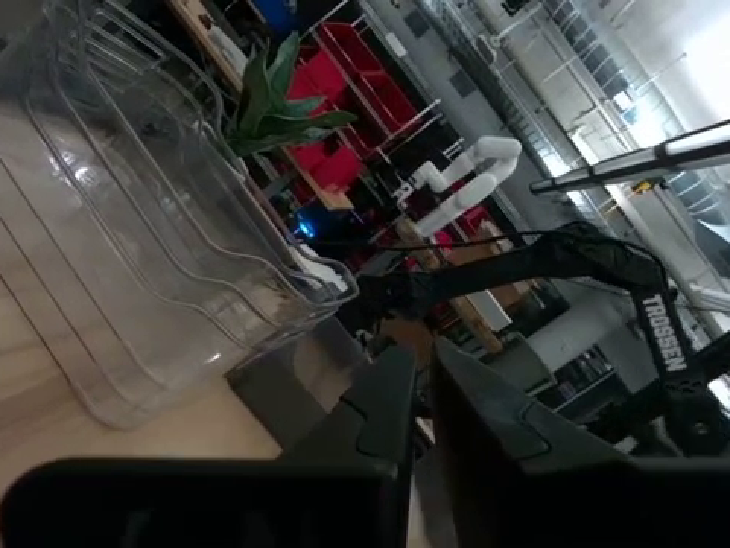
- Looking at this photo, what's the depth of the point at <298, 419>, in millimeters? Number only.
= 481
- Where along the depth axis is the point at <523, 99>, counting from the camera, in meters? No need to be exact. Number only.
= 4.21
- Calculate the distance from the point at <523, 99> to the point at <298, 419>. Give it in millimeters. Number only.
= 4325
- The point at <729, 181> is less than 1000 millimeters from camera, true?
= Nope
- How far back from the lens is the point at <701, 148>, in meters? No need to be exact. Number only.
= 2.09
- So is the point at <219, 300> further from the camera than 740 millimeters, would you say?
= Nope
